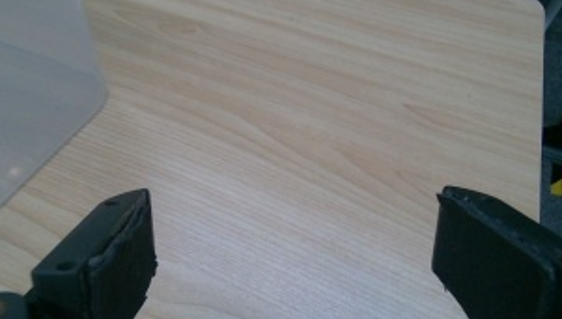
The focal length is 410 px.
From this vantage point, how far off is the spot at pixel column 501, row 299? roughly 7.5 cm
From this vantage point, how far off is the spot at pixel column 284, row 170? roughly 21.5 cm
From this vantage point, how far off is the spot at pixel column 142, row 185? roughly 20.1 cm
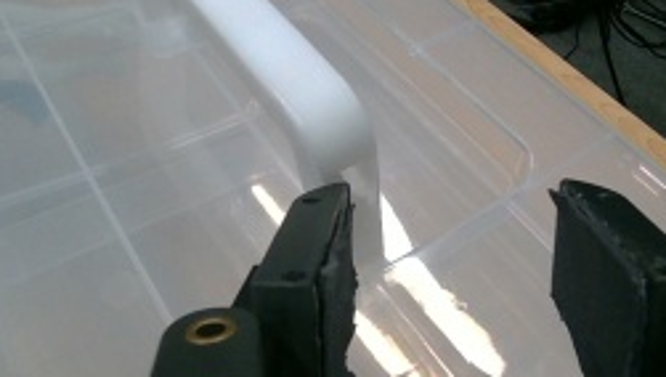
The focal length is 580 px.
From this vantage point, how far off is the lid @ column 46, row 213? roughly 33.8 cm
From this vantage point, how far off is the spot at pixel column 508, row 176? roughly 38.7 cm
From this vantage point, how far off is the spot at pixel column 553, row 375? roughly 29.7 cm
